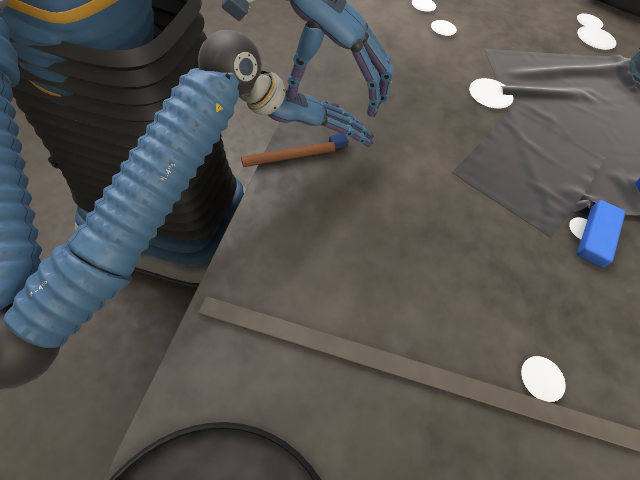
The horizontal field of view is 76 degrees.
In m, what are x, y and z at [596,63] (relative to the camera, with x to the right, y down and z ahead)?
(0.704, -0.450, 1.040)

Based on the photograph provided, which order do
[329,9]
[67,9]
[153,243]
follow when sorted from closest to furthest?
[329,9], [67,9], [153,243]

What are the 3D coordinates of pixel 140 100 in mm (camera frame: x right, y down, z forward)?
(-369, -287, 840)

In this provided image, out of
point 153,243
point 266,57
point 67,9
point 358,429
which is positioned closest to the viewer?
point 358,429

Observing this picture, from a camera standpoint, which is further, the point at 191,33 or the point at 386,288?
the point at 191,33

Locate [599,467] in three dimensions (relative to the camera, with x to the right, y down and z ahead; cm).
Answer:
(37.9, 30.9, 55.4)

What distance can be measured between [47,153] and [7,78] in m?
1.377

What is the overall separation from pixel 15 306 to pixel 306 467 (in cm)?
41.1

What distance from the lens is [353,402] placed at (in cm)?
56.9

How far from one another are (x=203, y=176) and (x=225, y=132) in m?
0.773

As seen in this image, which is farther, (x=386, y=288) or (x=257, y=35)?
(x=257, y=35)

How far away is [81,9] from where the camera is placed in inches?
28.75

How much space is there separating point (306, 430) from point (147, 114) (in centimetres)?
71.4

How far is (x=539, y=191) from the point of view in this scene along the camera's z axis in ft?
2.616

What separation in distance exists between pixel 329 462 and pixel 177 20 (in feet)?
2.776

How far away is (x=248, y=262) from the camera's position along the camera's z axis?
666mm

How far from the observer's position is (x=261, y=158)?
759 millimetres

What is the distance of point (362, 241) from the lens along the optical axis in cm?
70.6

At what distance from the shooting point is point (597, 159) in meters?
0.858

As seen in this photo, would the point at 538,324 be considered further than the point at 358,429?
Yes

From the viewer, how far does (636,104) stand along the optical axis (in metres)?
0.968

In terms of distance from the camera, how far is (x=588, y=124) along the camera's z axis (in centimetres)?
91.5

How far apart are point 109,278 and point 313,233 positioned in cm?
32.2
